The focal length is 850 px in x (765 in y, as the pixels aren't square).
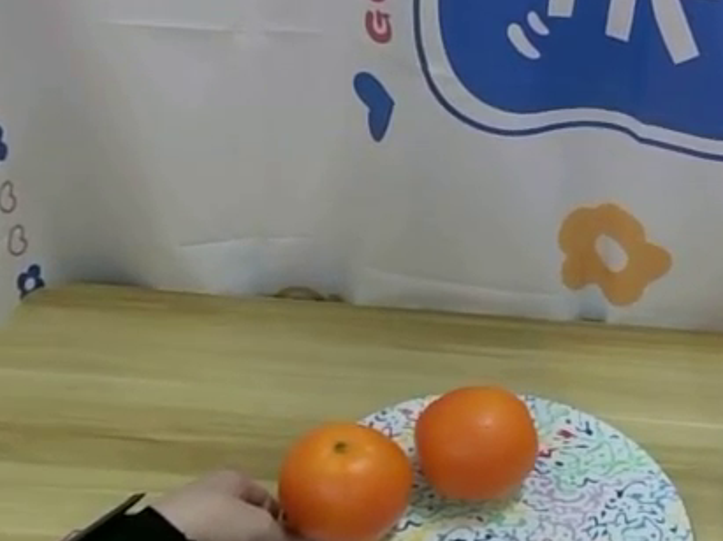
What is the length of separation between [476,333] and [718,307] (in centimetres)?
20.4

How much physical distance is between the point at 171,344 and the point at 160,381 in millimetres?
48

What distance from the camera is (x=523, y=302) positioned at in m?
0.714

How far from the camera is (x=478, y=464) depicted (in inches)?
20.45

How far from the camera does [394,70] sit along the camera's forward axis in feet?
1.954

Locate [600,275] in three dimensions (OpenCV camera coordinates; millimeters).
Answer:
(194, 5, 671)

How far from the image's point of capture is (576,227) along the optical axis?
646 millimetres

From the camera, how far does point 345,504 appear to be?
0.487 metres

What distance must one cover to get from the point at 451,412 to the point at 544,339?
8.31 inches

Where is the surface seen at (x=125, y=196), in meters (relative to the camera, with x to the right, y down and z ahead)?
(-0.183, -0.065, 0.721)

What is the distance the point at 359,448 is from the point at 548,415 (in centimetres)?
16.9

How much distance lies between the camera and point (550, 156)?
604 millimetres

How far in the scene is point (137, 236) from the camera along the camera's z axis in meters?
0.743

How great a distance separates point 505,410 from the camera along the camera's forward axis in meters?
0.517

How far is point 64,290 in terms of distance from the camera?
0.771m

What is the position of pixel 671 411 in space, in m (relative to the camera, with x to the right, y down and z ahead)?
(0.234, 0.120, 0.614)

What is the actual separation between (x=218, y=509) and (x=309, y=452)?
0.207 ft

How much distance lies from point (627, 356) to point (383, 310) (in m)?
0.215
